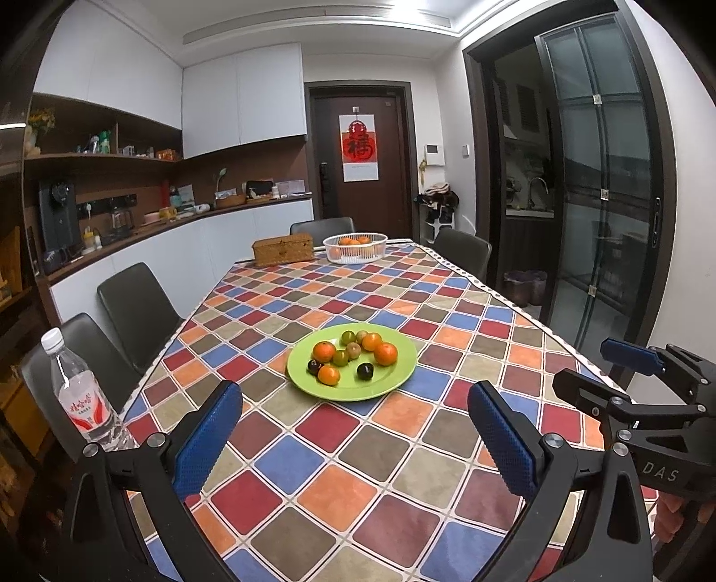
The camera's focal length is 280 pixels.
the spot at (406, 394) depth estimate = 394 mm
distance from camera to the green plate at (394, 381) = 400 mm
the white basket at (355, 247) z distance from camera = 981 mm
viewer distance to the spot at (460, 313) = 617 mm
camera depth of the woven box at (283, 250) = 1093 mm
